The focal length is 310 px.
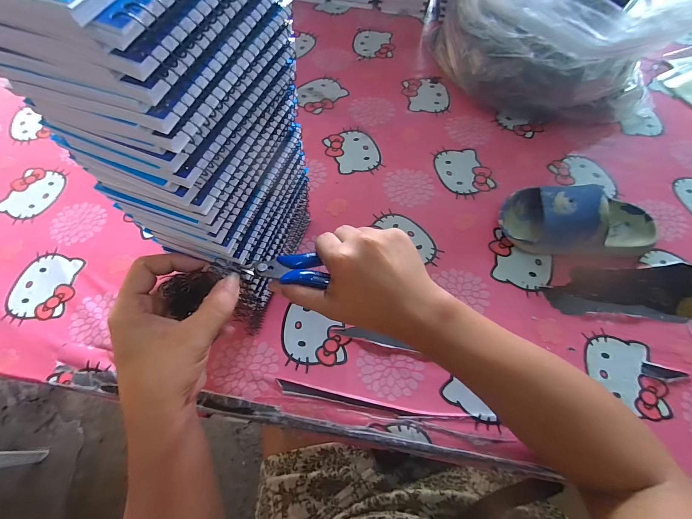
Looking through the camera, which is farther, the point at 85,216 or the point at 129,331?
the point at 85,216

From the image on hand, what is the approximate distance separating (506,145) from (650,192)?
0.19 metres

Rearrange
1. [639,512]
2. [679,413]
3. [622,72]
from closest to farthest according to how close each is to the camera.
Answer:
[639,512] < [679,413] < [622,72]

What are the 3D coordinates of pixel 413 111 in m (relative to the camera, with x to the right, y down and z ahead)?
(0.104, -0.230, 0.484)

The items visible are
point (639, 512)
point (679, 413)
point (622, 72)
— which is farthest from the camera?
point (622, 72)

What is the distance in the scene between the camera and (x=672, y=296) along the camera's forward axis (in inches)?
13.94

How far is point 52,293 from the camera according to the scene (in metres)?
0.36

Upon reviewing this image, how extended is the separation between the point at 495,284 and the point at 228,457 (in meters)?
1.07

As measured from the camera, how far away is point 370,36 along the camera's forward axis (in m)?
0.57

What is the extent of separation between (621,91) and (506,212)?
0.848ft

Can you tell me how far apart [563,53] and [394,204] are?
265mm

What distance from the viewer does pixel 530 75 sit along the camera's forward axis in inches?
15.64

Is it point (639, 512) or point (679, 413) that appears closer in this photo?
point (639, 512)

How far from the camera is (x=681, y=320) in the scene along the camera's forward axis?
346 mm

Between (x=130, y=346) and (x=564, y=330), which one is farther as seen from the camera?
(x=564, y=330)

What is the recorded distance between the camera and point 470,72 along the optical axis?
44.2cm

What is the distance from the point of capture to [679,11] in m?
0.34

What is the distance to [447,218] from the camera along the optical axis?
0.40m

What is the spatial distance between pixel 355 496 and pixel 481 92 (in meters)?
0.57

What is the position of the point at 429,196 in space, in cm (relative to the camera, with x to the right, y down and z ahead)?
(11.1, -8.4, 41.4)

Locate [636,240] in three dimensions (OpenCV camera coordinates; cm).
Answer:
(33.5, -2.1, 35.8)

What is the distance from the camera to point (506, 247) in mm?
379

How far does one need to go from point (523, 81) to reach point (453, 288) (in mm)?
290
